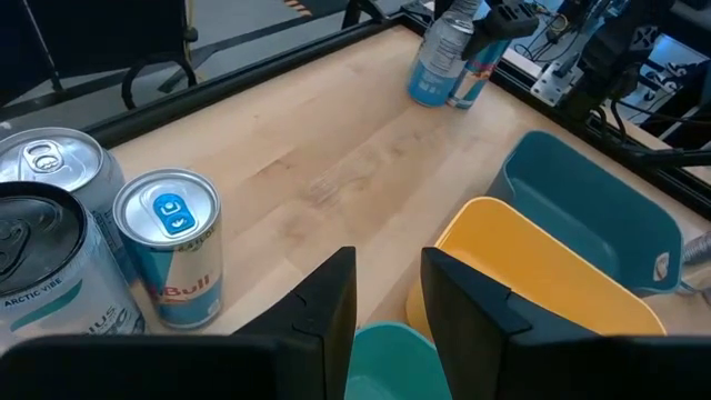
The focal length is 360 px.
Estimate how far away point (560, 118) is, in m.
0.635
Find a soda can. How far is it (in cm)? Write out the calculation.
Position in the image: (167, 206)
Edge pixels: (137, 265), (220, 229)
Span in pixels = √((220 - 137)² + (265 - 229)²) = 90 px
Physical span ≈ 4.8 cm
Distance = focal length · physical span / span in pixels = 360 · 4.8 / 90 = 19.2 cm
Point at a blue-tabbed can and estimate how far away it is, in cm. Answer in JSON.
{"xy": [480, 66], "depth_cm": 51.9}
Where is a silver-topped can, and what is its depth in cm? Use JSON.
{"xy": [52, 156], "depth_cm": 20.3}
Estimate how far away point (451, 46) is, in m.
0.477
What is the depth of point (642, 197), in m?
0.422
